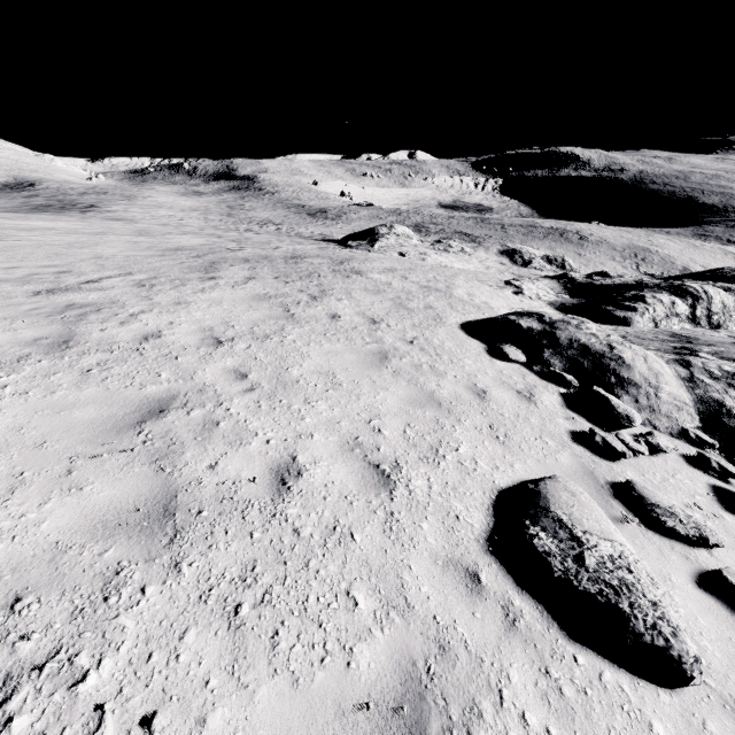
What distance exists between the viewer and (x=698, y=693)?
2.93 meters

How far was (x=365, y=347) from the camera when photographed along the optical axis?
306 inches

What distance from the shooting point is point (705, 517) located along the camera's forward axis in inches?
204

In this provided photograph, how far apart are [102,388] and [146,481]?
6.47 feet

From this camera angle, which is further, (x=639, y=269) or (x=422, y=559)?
(x=639, y=269)

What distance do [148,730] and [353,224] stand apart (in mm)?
61968

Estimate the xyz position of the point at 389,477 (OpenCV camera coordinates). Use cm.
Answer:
(26, 128, 428)

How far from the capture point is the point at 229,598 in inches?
108

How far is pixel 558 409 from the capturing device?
711 centimetres

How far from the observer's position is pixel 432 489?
4262mm

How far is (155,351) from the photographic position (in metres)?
5.91

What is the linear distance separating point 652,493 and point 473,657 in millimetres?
3837

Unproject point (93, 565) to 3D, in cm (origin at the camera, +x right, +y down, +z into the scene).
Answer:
(-205, 148, 275)

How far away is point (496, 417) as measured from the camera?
20.2 feet

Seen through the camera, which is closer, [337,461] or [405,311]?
[337,461]

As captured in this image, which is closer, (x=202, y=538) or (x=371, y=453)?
(x=202, y=538)

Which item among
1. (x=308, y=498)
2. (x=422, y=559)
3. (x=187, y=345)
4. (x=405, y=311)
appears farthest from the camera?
(x=405, y=311)

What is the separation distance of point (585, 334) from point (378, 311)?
17.8ft

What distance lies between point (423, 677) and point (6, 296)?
30.3ft

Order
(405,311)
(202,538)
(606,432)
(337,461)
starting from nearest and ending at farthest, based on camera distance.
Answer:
(202,538) → (337,461) → (606,432) → (405,311)

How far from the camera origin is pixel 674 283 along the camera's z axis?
20281 mm

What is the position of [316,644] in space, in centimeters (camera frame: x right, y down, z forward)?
(-36, 196, 260)

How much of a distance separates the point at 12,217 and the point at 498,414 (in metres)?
24.7
